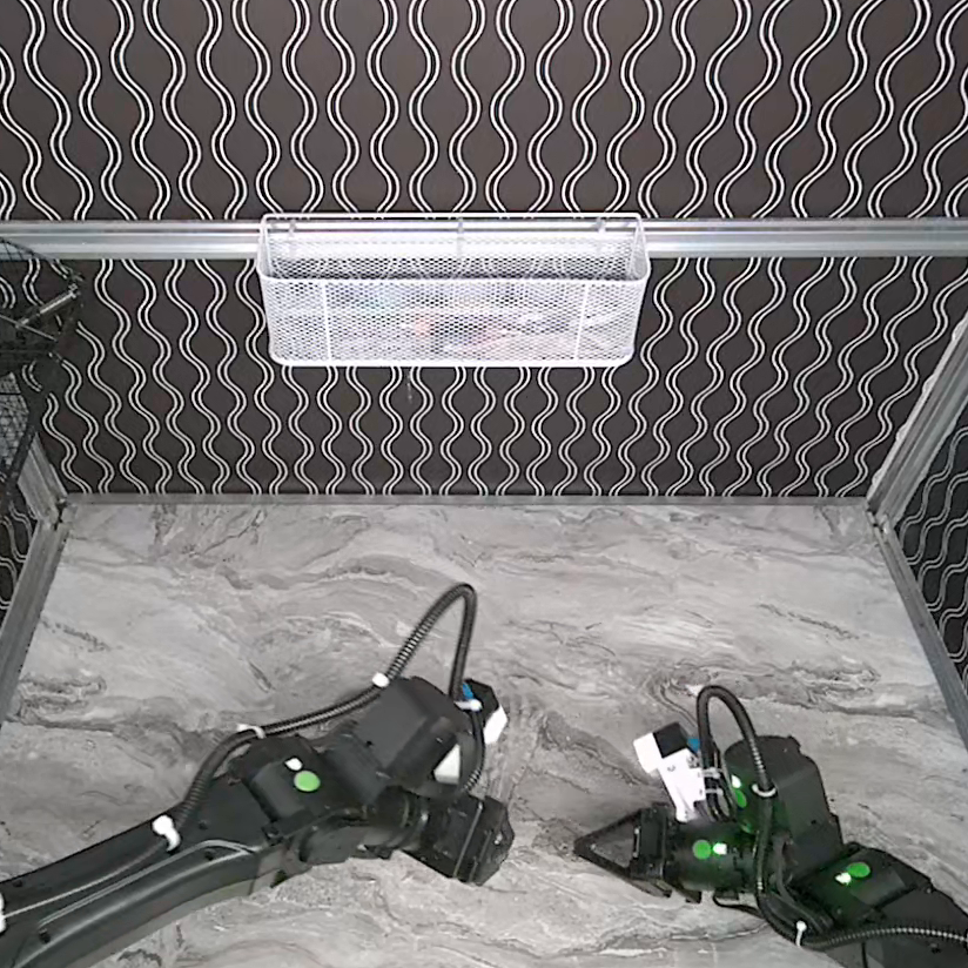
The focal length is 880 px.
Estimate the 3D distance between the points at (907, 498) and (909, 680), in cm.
30.7
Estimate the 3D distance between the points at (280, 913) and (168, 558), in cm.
50.3
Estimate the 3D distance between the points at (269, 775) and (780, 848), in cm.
37.7
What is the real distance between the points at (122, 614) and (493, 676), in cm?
46.8
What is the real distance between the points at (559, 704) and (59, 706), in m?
0.582
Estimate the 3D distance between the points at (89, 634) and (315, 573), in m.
0.288
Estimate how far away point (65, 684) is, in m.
1.033
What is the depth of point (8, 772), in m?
0.971
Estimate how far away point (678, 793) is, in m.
0.755
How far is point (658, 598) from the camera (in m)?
1.121
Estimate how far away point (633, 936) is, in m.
0.857
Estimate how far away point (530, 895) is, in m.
0.882
